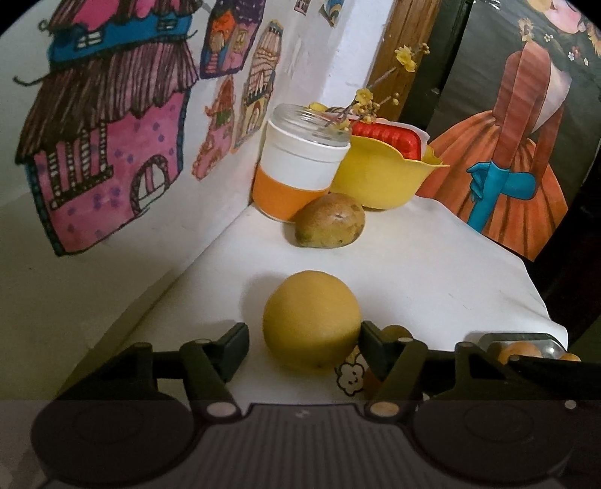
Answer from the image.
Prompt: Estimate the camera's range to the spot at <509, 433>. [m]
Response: 0.04 metres

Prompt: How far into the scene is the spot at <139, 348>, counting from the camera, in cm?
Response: 9 centimetres

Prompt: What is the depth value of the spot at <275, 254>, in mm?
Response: 240 millimetres

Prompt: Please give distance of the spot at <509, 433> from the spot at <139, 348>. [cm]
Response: 12 centimetres

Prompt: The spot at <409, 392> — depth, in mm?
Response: 65 millimetres

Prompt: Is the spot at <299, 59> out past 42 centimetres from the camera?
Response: nope

